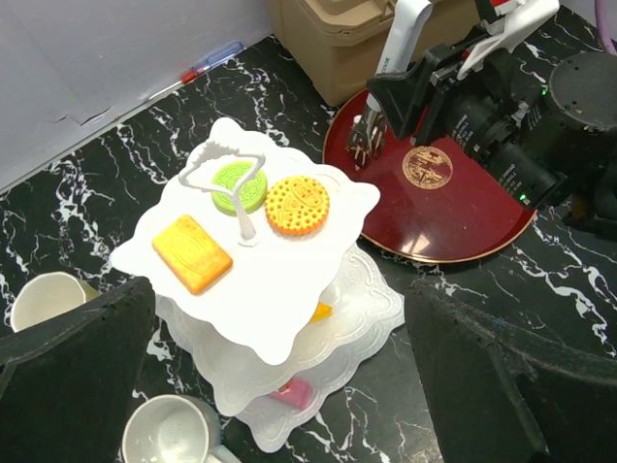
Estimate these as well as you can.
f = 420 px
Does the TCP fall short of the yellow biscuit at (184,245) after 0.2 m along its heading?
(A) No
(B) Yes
A
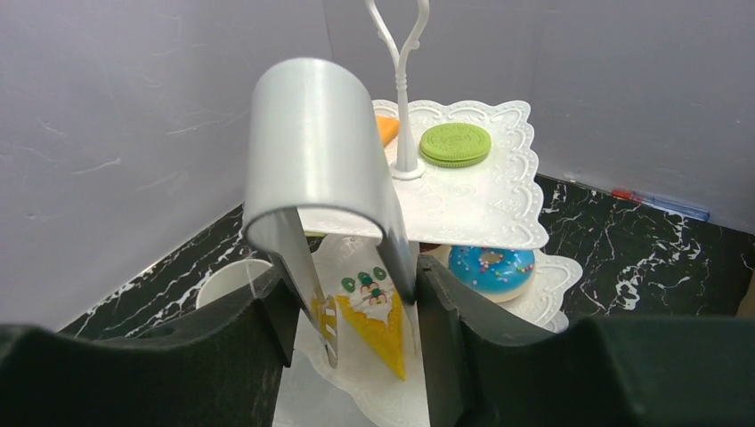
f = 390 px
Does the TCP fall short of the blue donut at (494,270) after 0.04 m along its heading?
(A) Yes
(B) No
A
